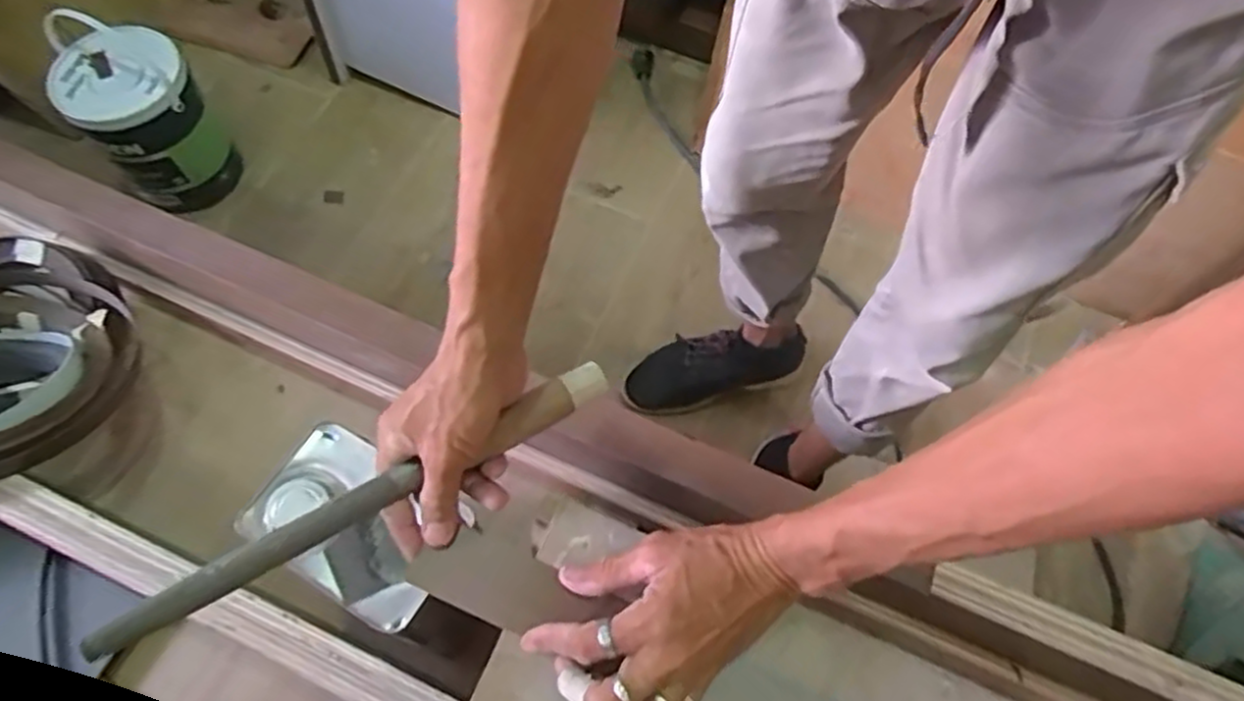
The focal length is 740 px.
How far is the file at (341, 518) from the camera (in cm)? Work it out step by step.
Edges: (82, 656), (603, 377)
Physical size: about 34.9 cm
Size in pixels = sqrt((603 - 82)^2 + (656 - 377)^2) = 591 px
Depth = focal length * physical size / size in pixels = 740 * 34.9 / 591 = 43.7 cm
